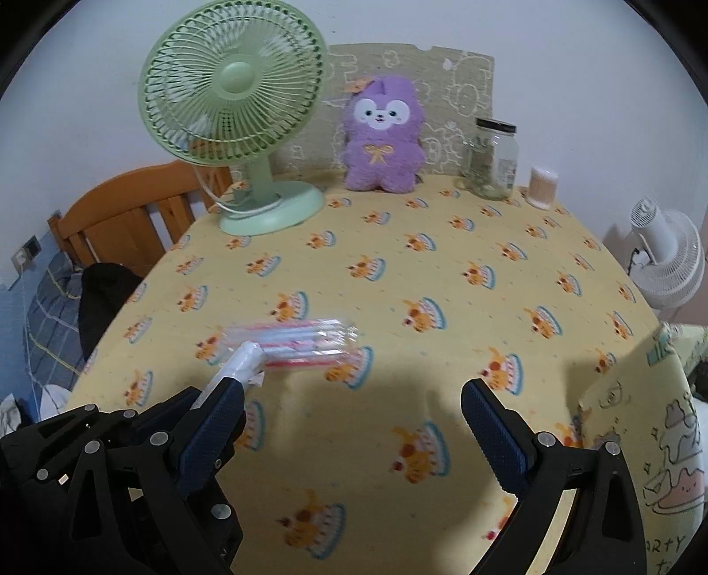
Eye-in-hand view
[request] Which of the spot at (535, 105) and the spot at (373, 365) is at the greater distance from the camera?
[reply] the spot at (535, 105)
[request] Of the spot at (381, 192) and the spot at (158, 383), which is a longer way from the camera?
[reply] the spot at (381, 192)
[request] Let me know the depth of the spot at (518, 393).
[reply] 16.3 cm
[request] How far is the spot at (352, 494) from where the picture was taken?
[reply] 12.9 cm
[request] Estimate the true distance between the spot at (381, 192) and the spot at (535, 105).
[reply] 39.9 cm
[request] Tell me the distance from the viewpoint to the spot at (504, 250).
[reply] 29.1 cm
